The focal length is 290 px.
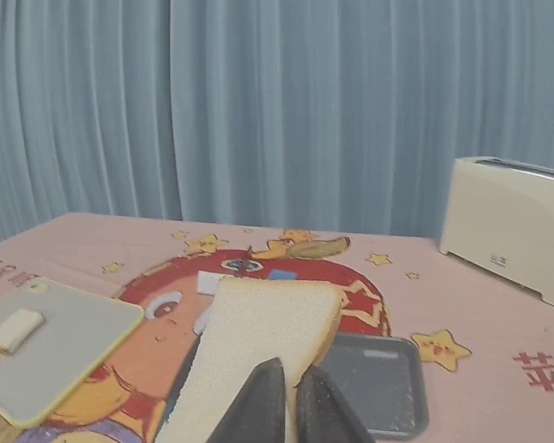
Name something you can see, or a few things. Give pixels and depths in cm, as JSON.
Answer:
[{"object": "dark grey tray", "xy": [374, 380], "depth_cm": 23.1}, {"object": "cream toaster", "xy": [526, 228], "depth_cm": 30.9}, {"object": "pale bread slice", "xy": [259, 347], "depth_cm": 9.4}]

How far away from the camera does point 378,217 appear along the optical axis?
102.2 centimetres

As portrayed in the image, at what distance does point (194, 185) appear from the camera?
1.166 m

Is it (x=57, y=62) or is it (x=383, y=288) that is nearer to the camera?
(x=383, y=288)

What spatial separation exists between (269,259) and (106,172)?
121.2cm

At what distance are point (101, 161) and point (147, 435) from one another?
55.47 inches

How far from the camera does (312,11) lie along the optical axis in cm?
84.5

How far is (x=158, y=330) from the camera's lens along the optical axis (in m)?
0.311

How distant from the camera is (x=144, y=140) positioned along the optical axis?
3.857ft

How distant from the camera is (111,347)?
0.276 metres

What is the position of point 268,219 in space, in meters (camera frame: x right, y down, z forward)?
(-0.033, -0.006, 1.162)

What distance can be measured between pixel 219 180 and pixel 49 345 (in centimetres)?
93.1

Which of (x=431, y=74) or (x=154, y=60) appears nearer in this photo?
(x=431, y=74)

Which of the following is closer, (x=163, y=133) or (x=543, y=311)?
(x=543, y=311)

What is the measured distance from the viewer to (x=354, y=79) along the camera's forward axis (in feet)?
2.916

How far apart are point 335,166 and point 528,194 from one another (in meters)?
0.731

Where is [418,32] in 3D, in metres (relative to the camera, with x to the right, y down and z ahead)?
(0.450, -0.610, 0.776)

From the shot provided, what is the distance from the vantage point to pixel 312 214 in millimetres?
1095
